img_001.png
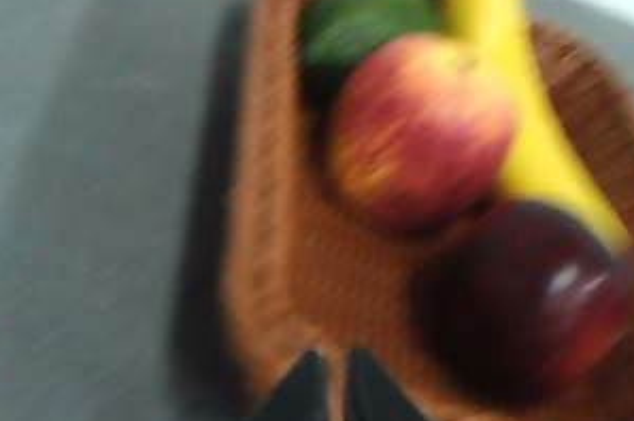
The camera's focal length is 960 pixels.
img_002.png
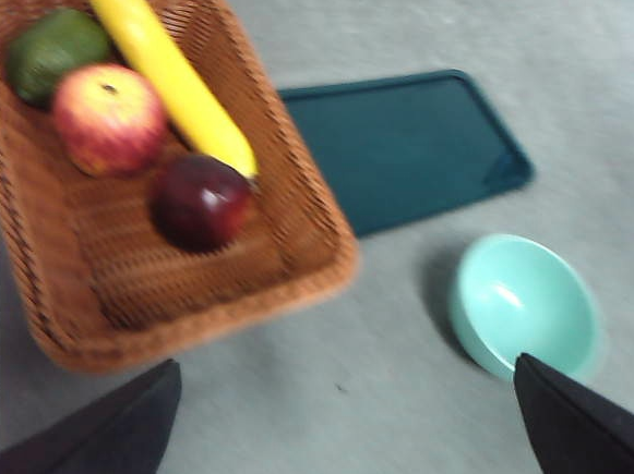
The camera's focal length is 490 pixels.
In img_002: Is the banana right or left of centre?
Left.
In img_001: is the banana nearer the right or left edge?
Right.
